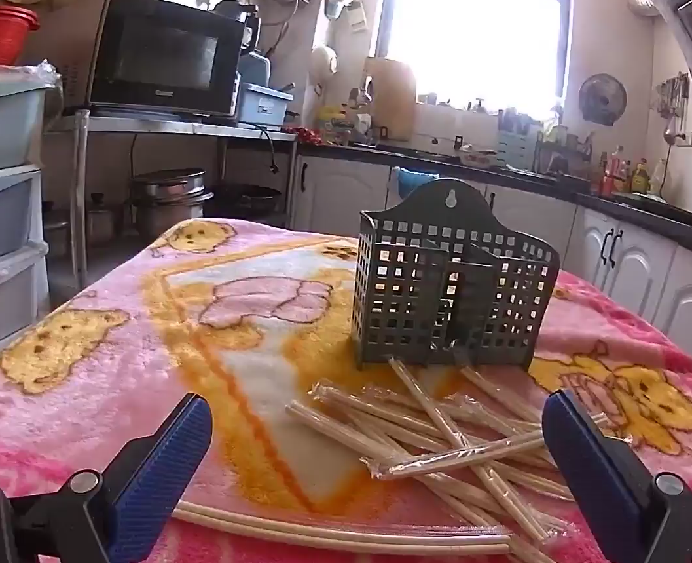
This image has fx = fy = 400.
(1) Check which of the spot at column 379, row 508 and the spot at column 175, row 118 is farther from the camera.
Solution: spot at column 175, row 118
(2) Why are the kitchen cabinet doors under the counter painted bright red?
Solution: They're white, not red.
(3) closest to cam between the pink blanket-covered counter at column 44, row 463 and the dark green perforated utensil holder at column 454, row 292?
Solution: pink blanket-covered counter
(4) Depth estimate for the spot at column 534, row 326, please. Answer in centimeters. Just the number.
Solution: 35.0
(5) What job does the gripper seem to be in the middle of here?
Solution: It seems to be picking up wrapped chopsticks to put them in the perforated holder.
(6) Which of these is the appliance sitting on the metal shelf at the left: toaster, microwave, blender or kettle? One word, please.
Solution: Microwave
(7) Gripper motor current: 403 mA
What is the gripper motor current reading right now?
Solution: The gripper motor current is 403 mA.
